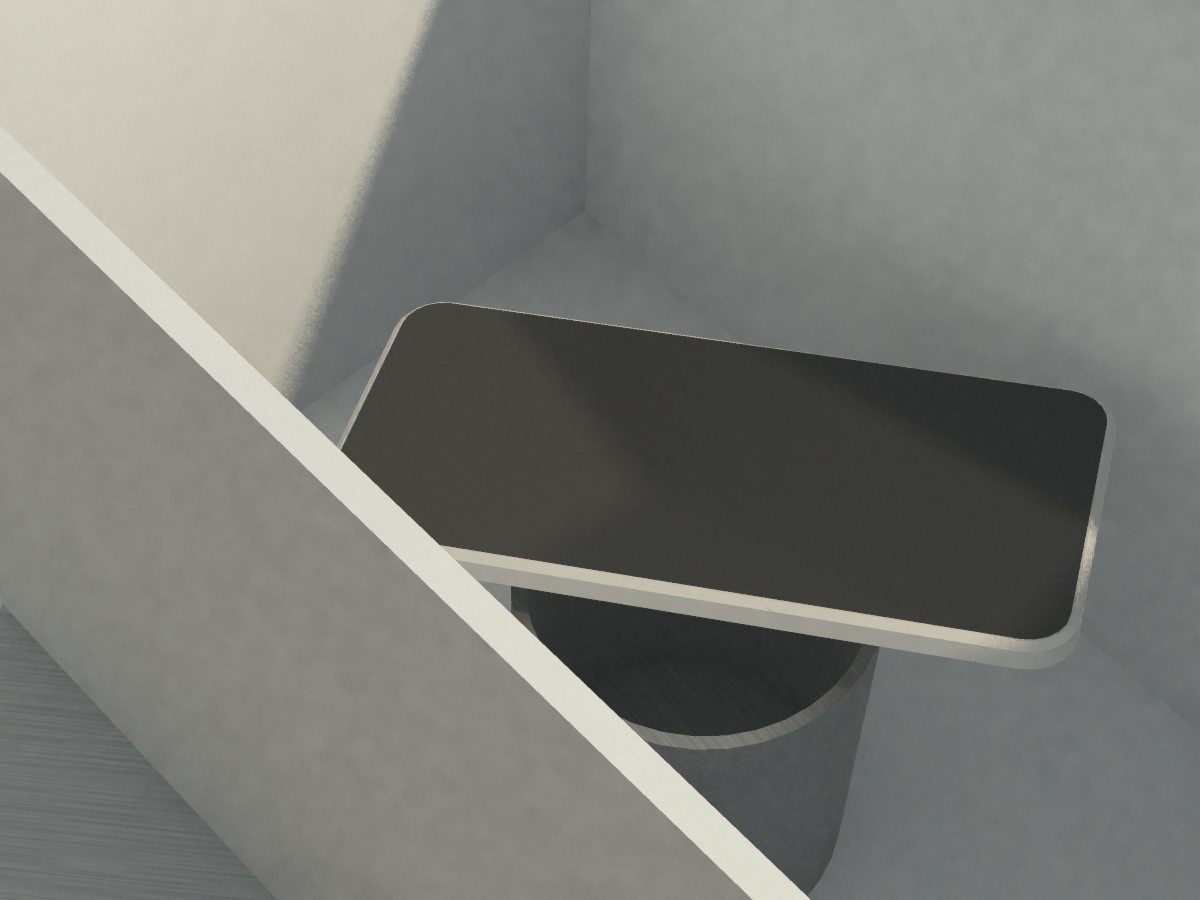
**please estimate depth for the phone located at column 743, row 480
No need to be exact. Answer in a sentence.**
The phone located at column 743, row 480 has a depth from the camera of 0.55m.

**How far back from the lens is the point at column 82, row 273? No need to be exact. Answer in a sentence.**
The point at column 82, row 273 is at a depth of 0.46m.

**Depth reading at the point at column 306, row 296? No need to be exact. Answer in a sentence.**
The distance between the lens and the point at column 306, row 296 is 0.66m.

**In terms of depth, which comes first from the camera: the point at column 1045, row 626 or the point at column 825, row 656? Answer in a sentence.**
In this photo, of the point at column 1045, row 626 and the point at column 825, row 656, the one closer to the camera is the point at column 1045, row 626.

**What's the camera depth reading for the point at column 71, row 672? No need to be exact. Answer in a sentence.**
The range from the camera to the point at column 71, row 672 is 0.65m.

